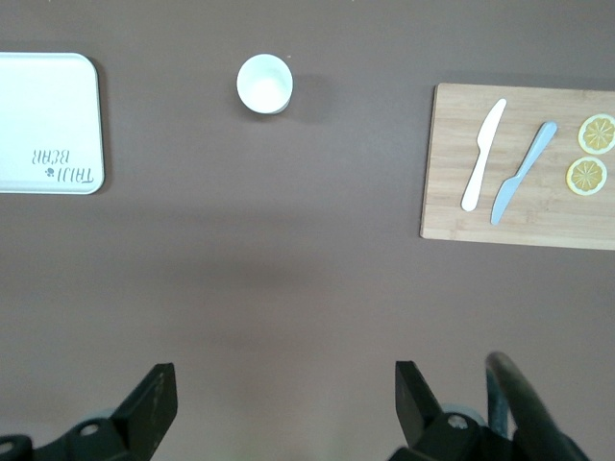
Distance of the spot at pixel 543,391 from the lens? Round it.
64 centimetres
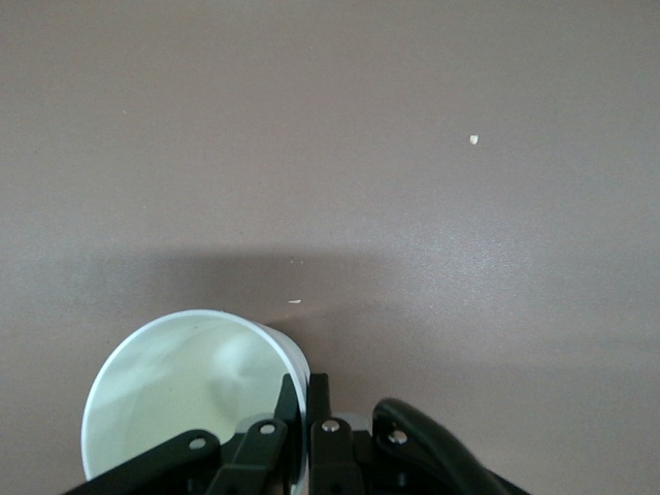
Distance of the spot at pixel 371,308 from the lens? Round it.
21 centimetres
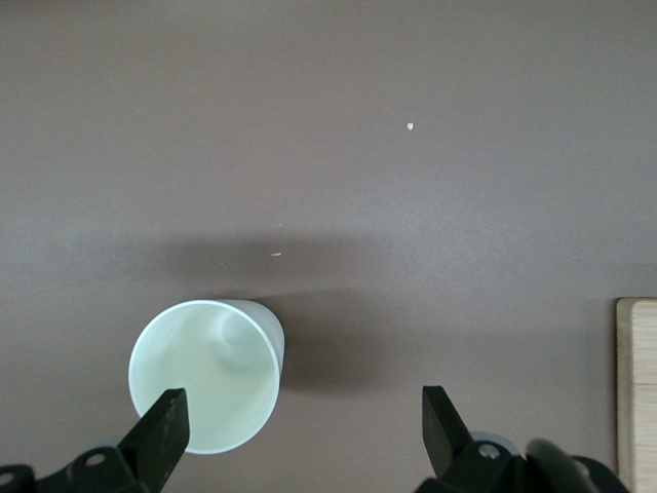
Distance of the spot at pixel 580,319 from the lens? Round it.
26 centimetres
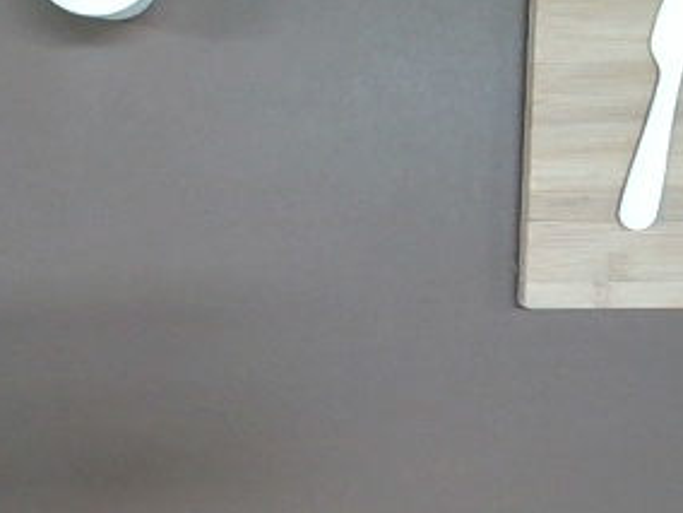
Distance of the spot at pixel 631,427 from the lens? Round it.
63 centimetres
